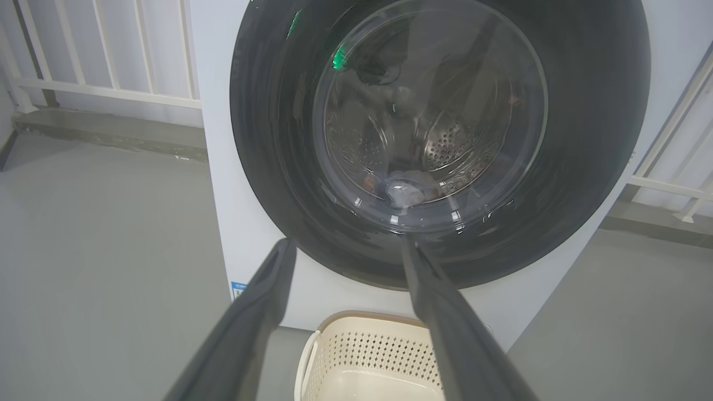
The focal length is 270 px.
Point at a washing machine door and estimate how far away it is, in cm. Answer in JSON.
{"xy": [278, 139], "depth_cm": 38.3}
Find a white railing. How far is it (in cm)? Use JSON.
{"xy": [112, 66], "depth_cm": 101.5}
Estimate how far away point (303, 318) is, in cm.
60.3
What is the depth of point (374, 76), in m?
0.358
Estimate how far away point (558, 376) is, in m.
0.596
